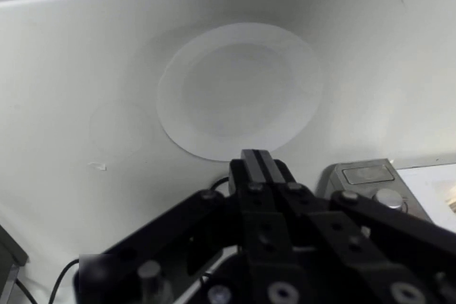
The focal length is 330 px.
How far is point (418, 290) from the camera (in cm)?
7.1
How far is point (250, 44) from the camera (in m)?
0.343
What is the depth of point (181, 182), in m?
0.487
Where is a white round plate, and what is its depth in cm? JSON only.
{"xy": [241, 83], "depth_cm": 37.4}
